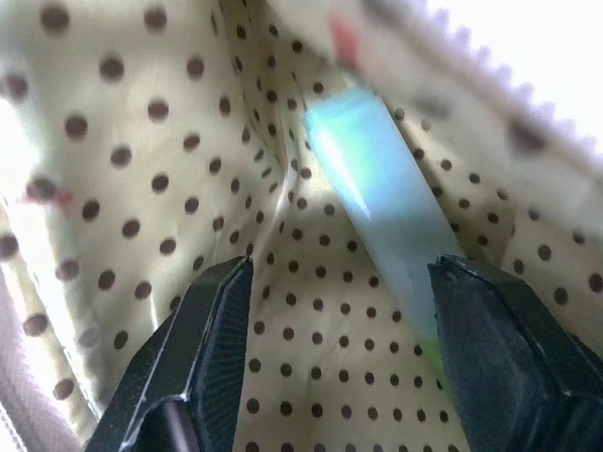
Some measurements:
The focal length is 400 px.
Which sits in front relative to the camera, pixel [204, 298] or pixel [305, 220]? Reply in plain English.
Of pixel [204, 298] and pixel [305, 220], the shallower in depth is pixel [204, 298].
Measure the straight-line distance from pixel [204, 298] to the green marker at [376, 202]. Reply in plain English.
A straight line from pixel [204, 298] to the green marker at [376, 202] would be 2.7 in long.
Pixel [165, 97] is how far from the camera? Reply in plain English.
From the lens, pixel [165, 97] is about 3.1 in away.
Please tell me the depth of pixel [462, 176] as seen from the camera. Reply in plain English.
The camera sees pixel [462, 176] at a depth of 5.3 in.
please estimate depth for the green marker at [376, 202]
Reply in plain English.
Relative to the camera, the green marker at [376, 202] sits at a depth of 4.9 in.
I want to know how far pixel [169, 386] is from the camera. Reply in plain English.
The depth of pixel [169, 386] is 2.4 in.
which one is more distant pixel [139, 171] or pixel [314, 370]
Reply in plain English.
Checking pixel [139, 171] against pixel [314, 370], the farther from the camera turns out to be pixel [314, 370].
